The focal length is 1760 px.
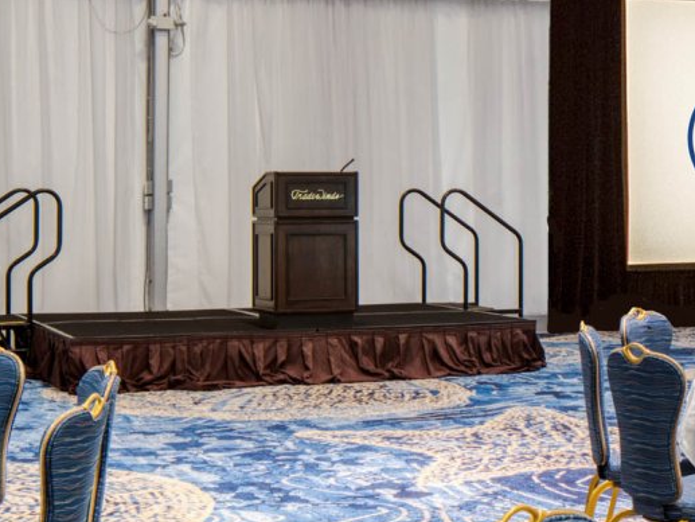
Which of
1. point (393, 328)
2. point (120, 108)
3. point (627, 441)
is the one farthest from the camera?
point (120, 108)

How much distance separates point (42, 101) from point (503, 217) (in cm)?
414

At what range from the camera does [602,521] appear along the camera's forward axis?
7.03 m

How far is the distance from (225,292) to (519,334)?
3.06 m

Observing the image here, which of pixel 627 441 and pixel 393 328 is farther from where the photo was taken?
pixel 393 328

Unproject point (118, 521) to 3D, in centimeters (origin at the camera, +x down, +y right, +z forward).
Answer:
(105, -91, 727)

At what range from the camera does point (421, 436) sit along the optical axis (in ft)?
30.8

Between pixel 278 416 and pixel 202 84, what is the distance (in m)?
4.69

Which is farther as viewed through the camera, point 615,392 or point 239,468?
point 239,468

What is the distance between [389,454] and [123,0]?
644 centimetres

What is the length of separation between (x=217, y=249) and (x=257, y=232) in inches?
67.0

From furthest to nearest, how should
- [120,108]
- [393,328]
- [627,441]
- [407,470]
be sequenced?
[120,108]
[393,328]
[407,470]
[627,441]

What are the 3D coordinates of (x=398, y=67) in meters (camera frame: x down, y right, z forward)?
(-1.66, 0.45, 15.17)

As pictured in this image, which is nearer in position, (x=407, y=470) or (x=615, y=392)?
(x=615, y=392)

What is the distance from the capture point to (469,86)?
50.8 ft

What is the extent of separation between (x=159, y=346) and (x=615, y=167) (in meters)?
4.46

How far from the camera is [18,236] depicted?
14157mm

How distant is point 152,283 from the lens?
14.3m

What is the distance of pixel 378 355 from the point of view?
1195 cm

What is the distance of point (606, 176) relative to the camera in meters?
14.1

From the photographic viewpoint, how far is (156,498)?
7.75 m

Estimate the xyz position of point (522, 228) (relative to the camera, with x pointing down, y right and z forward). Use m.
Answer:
(-0.29, 1.56, 15.65)

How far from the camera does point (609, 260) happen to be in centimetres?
1415
